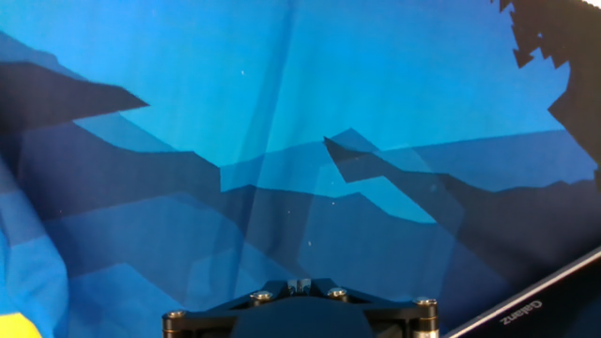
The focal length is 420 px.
- the surface at (20, 99) to the surface at (172, 138) straight line: 13.1 cm
- viewer distance to the surface at (51, 155): 37.9 cm
- the surface at (20, 99) distance to camera: 36.9 cm
- camera distance the surface at (543, 125) minus the surface at (100, 135): 8.7 cm
- real distance the surface at (482, 242) to the surface at (543, 125): 14.6 cm
- lens-to-surface at (470, 196) distance: 46.6 cm
